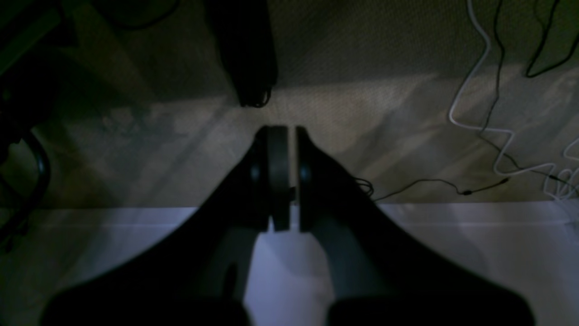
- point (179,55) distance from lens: 59.7 centimeters
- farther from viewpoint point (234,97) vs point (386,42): Point (234,97)
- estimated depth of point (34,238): 126.8 centimeters
